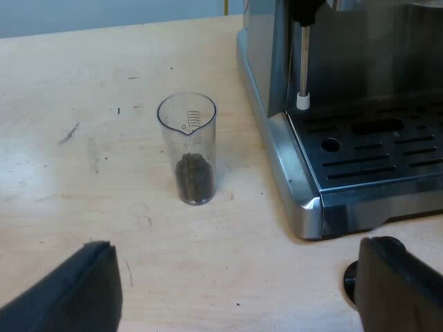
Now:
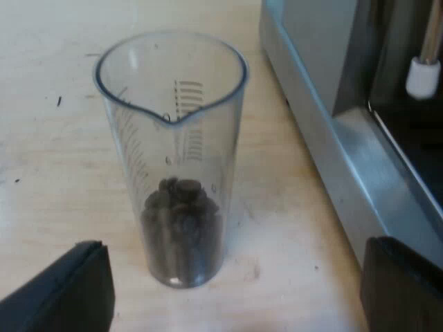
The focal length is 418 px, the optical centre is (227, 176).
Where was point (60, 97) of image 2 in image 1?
[119, 108]
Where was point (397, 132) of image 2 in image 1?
[297, 124]
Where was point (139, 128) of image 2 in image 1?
[176, 135]
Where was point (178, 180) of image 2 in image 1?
[191, 154]
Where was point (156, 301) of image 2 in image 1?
[184, 211]
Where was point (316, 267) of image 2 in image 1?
[262, 193]
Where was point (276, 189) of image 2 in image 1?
[244, 155]
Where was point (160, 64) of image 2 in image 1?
[181, 105]
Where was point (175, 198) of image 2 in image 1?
[190, 162]
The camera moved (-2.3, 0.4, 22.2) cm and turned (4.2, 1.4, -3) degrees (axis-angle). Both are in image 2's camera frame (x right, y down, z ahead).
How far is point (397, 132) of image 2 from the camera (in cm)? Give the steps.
Match in image 1: (297, 124)
Lens distortion: small
With the camera's turn undone = (297, 124) rotated by (-4.2, -1.4, 3) degrees = (288, 158)
Disparity in x = 288 − 397 = -109 px
Pixels from centre = 288 − 227 = 61 px
Depth = (focal length × move right − pixels from centre × move ahead) / disparity = (418 × (-2.3) − 61 × 22.2) / (-109) = (-961.4 − 1354.2) / (-109) = -2315.6 / (-109) = 21.2 cm
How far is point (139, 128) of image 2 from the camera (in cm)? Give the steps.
Match in image 1: (176, 135)
Lens distortion: small
With the camera's turn undone = (176, 135) rotated by (-4.2, -1.4, 3) degrees = (167, 163)
Disparity in y = 163 − 128 = 35 px
Pixels from centre = 163 − 176 = -13 px
Depth = (focal length × move down − pixels from centre × move ahead) / disparity = (418 × 0.4 − (-13) × 22.2) / 35 = (167.2 − (-288.6)) / 35 = 455.8 / 35 = 13.0 cm
